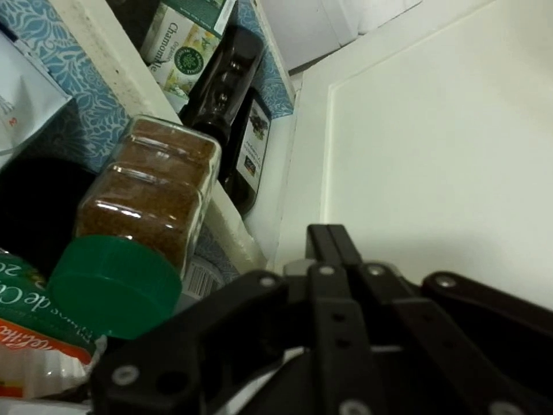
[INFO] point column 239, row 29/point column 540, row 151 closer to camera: Point column 540, row 151
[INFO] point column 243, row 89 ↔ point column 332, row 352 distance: 0.414 meters
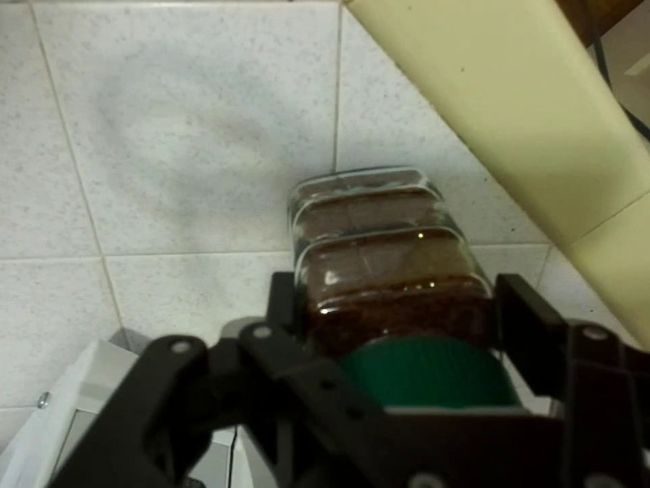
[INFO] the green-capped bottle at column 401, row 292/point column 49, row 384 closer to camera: The green-capped bottle at column 401, row 292
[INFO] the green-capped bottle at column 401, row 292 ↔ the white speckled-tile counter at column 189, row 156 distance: 0.108 meters
